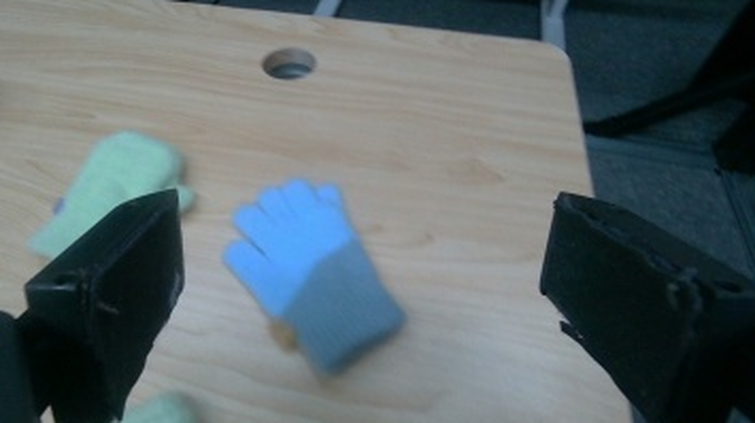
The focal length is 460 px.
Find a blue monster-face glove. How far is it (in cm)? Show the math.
Location: (298, 262)
Opposite edges: (264, 308), (358, 240)
Span in pixels = √((358 − 264)² + (308 − 240)²) = 116 px
True span ≈ 7.0 cm
Distance from the camera = focal length × true span / span in pixels = 460 × 7.0 / 116 = 27.8 cm
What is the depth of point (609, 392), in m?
0.236
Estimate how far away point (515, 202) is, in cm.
31.5
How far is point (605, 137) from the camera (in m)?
1.176
